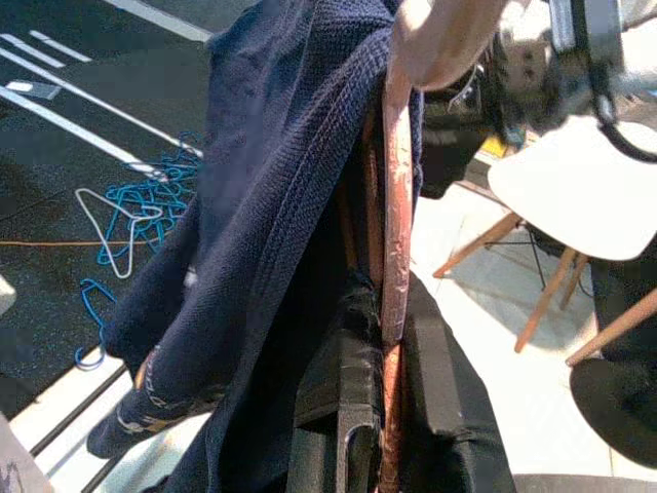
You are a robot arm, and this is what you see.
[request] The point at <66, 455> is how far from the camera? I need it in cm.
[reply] 73.4 cm
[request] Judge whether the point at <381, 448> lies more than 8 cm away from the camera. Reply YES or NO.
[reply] NO
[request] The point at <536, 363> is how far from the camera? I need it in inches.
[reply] 50.4 in
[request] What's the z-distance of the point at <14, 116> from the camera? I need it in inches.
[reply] 50.1 in
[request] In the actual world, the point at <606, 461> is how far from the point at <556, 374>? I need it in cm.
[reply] 25.3 cm
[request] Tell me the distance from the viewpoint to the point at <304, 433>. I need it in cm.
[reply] 6.6 cm
